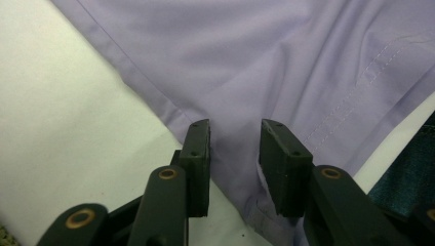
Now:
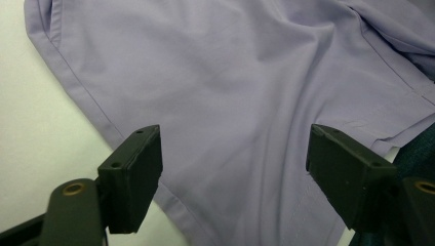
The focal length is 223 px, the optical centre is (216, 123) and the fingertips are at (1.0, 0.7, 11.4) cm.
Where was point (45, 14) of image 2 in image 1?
out of view
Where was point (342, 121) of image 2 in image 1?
[396, 34]
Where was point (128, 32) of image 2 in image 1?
out of view
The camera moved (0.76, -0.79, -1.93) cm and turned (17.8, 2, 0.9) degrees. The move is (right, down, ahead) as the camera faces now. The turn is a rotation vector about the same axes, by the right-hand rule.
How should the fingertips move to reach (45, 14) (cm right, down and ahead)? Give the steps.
In image 1: out of view, so can't triangulate
Depth ≈ 18.5 cm
Right of the camera = (x - centre x) · depth / focal length = (45 - 216) · 18.5 / 223 = -14.2 cm
Down from the camera = (y - centre y) · depth / focal length = (14 - 123) · 18.5 / 223 = -9.0 cm
Offset = (right, down, depth) - fingertips = (-14.2, -9.0, 18.5) - (1.0, 0.7, 11.4) = (-15.2, -9.7, 7.1) cm
If I closed now, would that point be between the fingertips? no
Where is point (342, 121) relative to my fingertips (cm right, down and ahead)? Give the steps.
In image 1: (396, 34)
Lens distortion: small
Without the rotation = (396, 34) rotated by (-17.8, -2, -0.9) degrees = (371, 106)
Shift in x = 371 - 342 = 29 px
Pixels from centre = 371 - 216 = 155 px
Depth = (focal length · move right - pixels from centre · move ahead) / shift = (223 · 0.76 - 155 · (-1.93)) / 29 = (169.48 - (-299.15)) / 29 = 468.63 / 29 = 16.2 cm
Right of the camera = (x - centre x) · depth / focal length = (342 - 216) · 16.2 / 223 = 9.2 cm
Down from the camera = (y - centre y) · depth / focal length = (121 - 123) · 16.2 / 223 = -0.1 cm
Offset = (right, down, depth) - fingertips = (9.2, -0.1, 16.2) - (1.0, 0.7, 11.4) = (8.2, -0.8, 4.8) cm
If I closed now, would that point be between the fingertips? no
